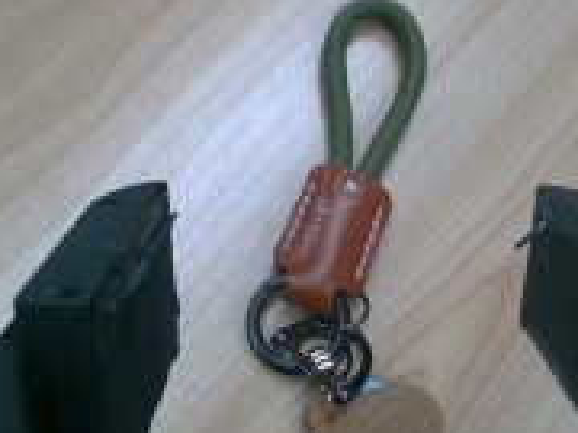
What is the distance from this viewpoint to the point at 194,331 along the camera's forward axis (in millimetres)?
184

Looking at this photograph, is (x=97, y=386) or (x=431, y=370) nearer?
(x=97, y=386)

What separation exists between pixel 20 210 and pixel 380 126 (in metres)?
0.104

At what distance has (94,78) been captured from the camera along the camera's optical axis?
0.206 m

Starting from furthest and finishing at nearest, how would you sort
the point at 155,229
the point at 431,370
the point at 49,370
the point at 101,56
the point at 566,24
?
the point at 566,24 > the point at 101,56 > the point at 431,370 > the point at 155,229 > the point at 49,370

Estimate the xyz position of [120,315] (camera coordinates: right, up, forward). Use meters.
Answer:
(-0.020, -0.012, 0.083)

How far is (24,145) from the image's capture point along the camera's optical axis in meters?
0.196

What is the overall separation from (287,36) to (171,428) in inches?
4.80

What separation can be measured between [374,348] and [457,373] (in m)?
0.024

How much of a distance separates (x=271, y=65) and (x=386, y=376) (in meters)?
0.099

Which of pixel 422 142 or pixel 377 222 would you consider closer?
pixel 377 222

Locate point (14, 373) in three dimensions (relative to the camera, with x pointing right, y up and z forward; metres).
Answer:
(-0.029, -0.017, 0.073)

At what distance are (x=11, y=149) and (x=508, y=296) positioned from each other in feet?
0.479

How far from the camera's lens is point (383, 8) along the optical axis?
221 millimetres

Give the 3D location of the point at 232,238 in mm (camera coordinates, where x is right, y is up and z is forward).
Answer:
(-15, -6, 194)

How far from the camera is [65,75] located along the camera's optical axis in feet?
0.674

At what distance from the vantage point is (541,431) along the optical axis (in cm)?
18.5

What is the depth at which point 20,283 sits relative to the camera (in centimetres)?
18.3

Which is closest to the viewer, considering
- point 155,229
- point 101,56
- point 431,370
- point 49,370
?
point 49,370

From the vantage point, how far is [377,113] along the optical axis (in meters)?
0.214

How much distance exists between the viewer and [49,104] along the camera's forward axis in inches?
7.93

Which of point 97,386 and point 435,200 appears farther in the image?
point 435,200

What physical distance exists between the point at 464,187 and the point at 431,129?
2.1 cm
